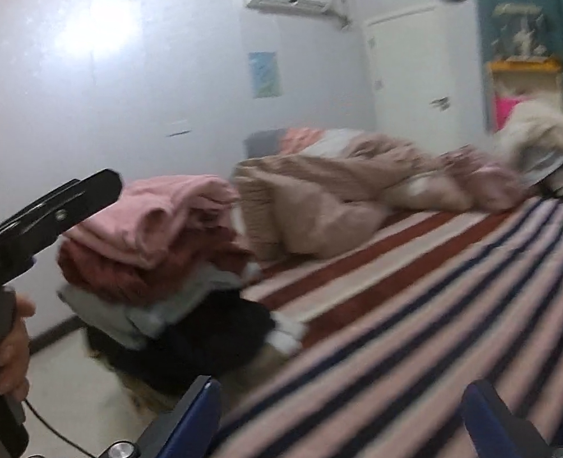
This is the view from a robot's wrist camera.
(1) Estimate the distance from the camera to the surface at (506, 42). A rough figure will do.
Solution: roughly 2.1m
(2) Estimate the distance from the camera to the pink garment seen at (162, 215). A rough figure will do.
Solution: roughly 0.4m
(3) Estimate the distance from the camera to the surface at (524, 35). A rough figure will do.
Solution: roughly 2.0m
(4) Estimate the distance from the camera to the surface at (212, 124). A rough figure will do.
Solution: roughly 2.6m
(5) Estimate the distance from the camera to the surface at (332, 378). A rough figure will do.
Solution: roughly 0.4m
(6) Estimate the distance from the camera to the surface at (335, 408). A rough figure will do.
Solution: roughly 0.4m
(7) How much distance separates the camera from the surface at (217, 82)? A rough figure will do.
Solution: roughly 2.6m
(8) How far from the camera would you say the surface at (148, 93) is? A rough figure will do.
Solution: roughly 2.2m
